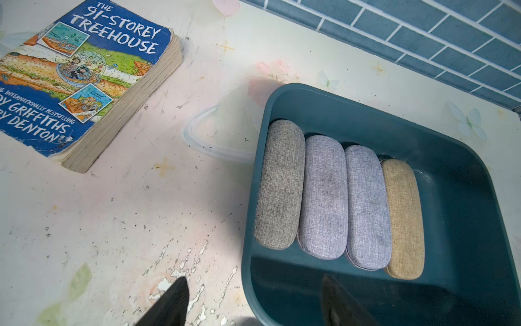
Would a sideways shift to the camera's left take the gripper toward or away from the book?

toward

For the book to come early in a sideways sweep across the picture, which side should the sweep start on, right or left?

left

